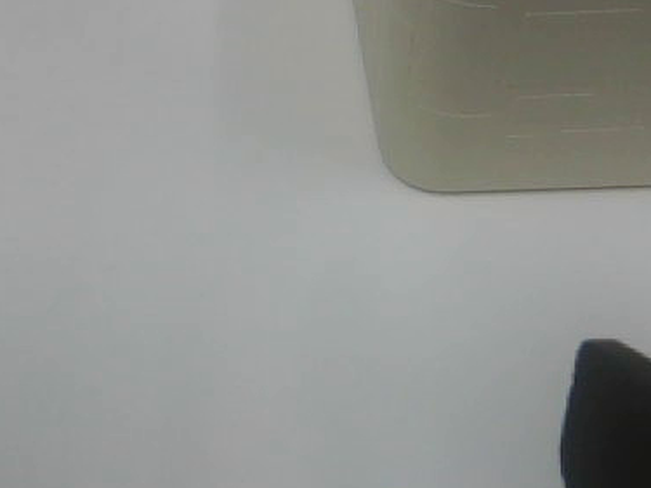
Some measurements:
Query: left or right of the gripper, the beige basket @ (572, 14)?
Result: right
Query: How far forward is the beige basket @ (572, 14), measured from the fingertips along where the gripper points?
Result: 249 millimetres
